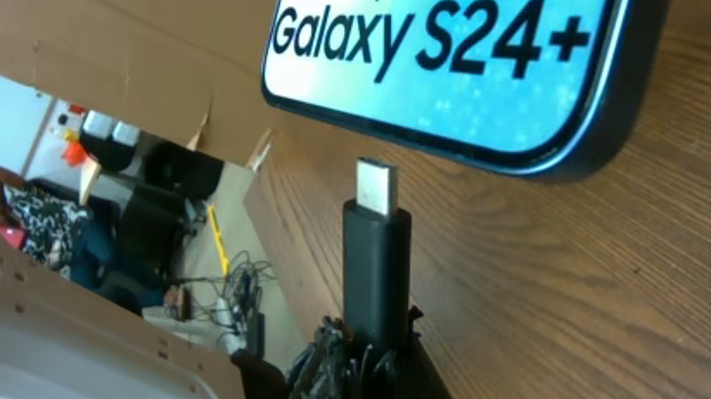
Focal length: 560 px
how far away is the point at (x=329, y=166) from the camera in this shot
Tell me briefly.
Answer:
Roughly 72.6 cm.
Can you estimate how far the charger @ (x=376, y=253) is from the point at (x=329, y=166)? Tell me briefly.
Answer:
About 64.3 cm apart.
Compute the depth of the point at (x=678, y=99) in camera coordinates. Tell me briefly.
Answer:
34.6 cm, roughly.
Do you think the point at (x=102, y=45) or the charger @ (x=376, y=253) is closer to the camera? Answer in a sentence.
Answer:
The charger @ (x=376, y=253) is closer.
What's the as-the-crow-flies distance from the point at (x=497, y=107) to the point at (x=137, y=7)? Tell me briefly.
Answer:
Around 82.7 cm.
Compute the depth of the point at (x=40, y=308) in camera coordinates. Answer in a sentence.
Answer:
It's 29.4 cm away.
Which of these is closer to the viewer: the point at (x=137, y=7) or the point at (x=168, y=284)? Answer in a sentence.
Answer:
That would be the point at (x=137, y=7).
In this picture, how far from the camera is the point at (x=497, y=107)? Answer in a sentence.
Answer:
It's about 5.9 cm away.
